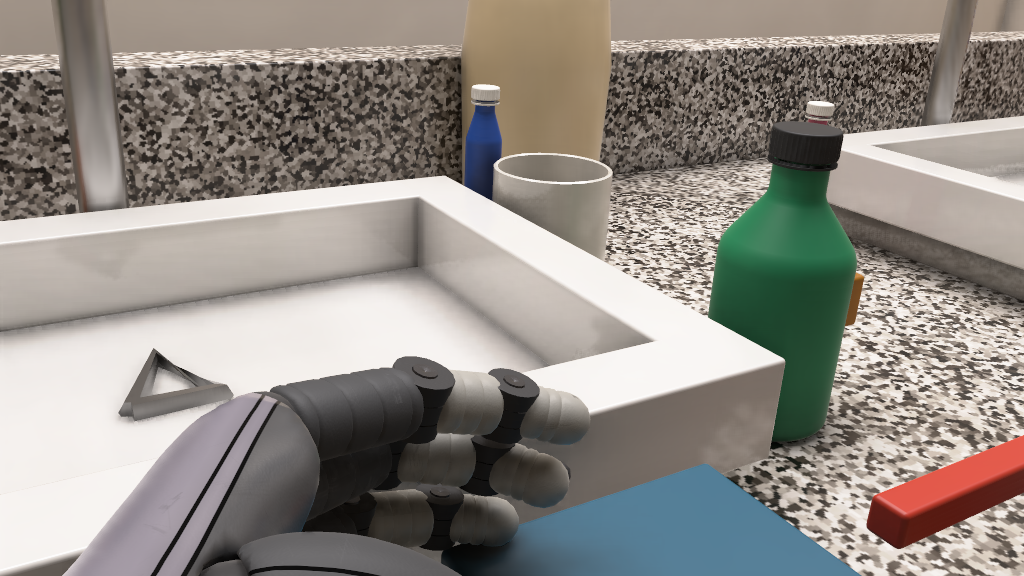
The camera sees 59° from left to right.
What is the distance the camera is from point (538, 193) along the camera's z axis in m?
0.577

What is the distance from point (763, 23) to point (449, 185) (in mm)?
1032

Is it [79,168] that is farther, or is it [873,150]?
[873,150]

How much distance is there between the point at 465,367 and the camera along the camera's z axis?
474mm

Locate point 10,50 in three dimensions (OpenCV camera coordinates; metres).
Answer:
(-0.521, -0.247, 0.942)

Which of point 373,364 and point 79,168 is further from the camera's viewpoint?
point 79,168

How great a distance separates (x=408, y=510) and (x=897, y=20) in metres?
1.658

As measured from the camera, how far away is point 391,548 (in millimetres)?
141

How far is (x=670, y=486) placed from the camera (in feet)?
0.945

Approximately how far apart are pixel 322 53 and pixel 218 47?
0.982 ft

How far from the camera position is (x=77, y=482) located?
11.01 inches

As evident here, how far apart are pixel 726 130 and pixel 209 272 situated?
26.87 inches

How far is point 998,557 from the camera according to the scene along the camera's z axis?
1.300 ft

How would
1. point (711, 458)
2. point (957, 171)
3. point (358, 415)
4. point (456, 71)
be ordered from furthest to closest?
1. point (456, 71)
2. point (957, 171)
3. point (711, 458)
4. point (358, 415)

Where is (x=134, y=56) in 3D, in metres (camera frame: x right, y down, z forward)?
(-0.309, -0.189, 0.742)

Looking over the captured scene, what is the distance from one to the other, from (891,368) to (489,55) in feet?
1.385

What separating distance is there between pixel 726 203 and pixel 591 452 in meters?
0.600

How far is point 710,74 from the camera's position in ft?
3.274

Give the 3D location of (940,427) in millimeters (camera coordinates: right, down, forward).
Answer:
(236, 77, 500)

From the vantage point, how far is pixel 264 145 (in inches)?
30.24

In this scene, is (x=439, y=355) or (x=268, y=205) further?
(x=268, y=205)

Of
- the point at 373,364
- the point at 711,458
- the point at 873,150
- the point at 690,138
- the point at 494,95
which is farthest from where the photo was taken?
the point at 690,138

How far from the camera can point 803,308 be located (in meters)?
0.444
